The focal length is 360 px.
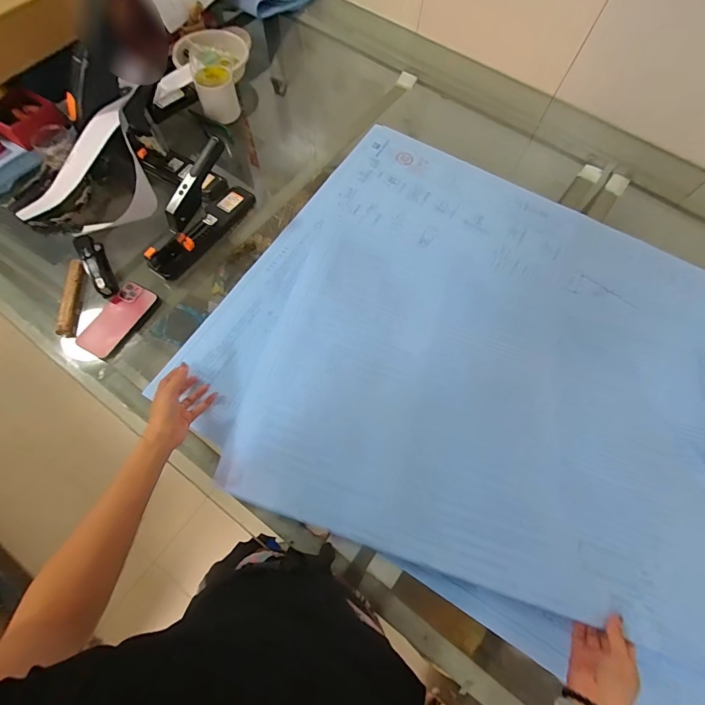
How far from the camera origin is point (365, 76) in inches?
59.07

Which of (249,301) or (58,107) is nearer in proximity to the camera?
(249,301)

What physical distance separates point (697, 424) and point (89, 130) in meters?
1.41

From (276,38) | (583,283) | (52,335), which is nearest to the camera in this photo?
(52,335)

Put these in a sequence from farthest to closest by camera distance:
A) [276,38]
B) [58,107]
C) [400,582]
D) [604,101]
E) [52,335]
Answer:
[276,38] > [604,101] > [58,107] > [52,335] > [400,582]

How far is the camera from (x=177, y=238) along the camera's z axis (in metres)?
0.75

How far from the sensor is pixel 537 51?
1042 millimetres

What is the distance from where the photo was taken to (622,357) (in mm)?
705

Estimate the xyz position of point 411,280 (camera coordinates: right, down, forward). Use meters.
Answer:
(0.128, -0.155, 0.770)

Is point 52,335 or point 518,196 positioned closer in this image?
point 52,335

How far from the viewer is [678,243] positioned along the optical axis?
106.0 cm

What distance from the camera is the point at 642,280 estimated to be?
0.81 m

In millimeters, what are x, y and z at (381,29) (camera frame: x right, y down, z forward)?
(96, -1066, 1178)

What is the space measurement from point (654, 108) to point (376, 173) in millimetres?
757

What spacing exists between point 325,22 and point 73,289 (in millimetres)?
1191

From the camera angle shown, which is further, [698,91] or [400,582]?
[698,91]

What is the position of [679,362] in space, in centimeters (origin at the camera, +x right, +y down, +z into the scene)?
(65.7, 2.0, 71.7)

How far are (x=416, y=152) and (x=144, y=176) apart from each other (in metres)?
0.65

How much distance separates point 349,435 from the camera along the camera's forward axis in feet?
1.94

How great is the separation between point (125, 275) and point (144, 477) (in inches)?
63.49

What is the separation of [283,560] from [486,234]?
77.8 cm

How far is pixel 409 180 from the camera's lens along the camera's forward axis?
89.7cm

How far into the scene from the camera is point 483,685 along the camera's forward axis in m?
0.53
